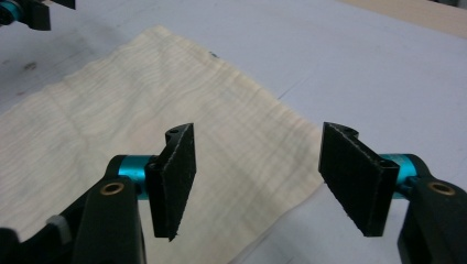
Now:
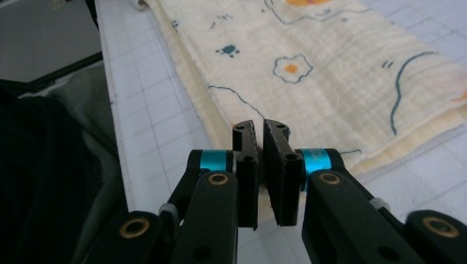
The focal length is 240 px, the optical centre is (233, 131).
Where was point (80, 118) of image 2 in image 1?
out of view
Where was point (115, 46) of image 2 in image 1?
out of view
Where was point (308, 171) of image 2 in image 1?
on the gripper
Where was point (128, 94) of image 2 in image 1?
out of view
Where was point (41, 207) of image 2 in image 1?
out of view
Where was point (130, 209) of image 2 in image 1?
out of view
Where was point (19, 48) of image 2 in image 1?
out of view
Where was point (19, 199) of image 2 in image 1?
out of view
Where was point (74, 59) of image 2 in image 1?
out of view
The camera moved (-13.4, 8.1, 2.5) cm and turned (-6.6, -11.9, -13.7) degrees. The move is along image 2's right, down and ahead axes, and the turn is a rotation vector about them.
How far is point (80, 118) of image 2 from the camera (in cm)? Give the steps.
Same point in image 1: out of view, so can't triangulate
Estimated depth ~ 29.7 cm
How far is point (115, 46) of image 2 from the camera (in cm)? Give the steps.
Same point in image 1: out of view, so can't triangulate
Estimated depth ~ 23.2 cm
